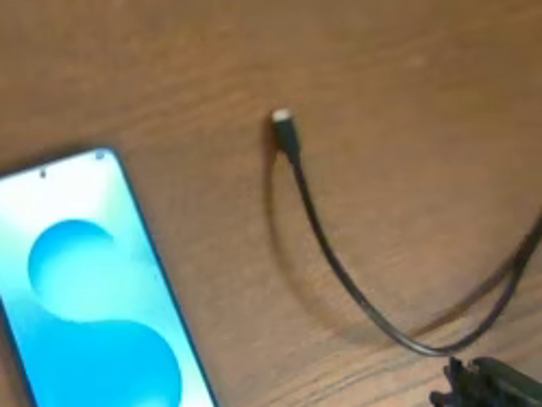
> Can you tell how far pixel x=299, y=186 is from the camera? [centimeters] No need to be exact. Just the number.
37
> How far away from the viewer does pixel x=96, y=27 sit? [centimeters] No need to be exact. Just the number.
35
> How far back from the lens is pixel x=229, y=270? [centimeters] No need to be exact. Just the number.
35
> Give me the depth of pixel x=149, y=75. [centimeters] No need to be exact. Just the number.
36
> I need the actual distance from pixel x=508, y=136 to pixel x=229, y=270, not the on-screen one. [centimeters] No need to be exact. Just the number.
20
> Is the gap between the camera and pixel x=305, y=270 smaller than 80 centimeters? Write 1 for yes and 0 for no.
1
> How far away from the viewer does pixel x=512, y=268 sit? [centimeters] No need to be exact. Just the number.
42
> Tell me how far into the scene pixel x=508, y=136 sits, measured from the camera. [centimeters] No need to be exact. Just the number.
45
